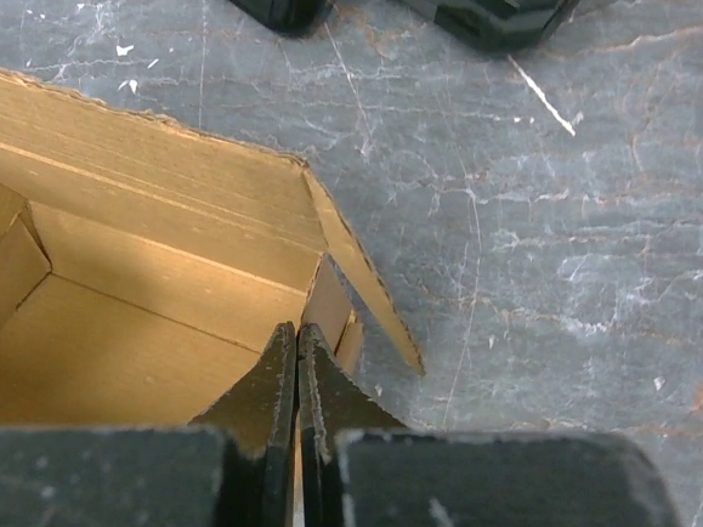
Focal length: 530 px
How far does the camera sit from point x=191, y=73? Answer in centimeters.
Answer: 29.6 centimeters
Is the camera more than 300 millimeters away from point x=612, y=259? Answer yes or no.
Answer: No
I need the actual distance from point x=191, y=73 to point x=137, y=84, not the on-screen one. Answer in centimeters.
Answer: 3.3 centimeters
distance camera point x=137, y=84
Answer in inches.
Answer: 11.7 inches
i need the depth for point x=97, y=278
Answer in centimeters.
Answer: 25.4 centimeters
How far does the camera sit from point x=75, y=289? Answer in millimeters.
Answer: 261 millimeters
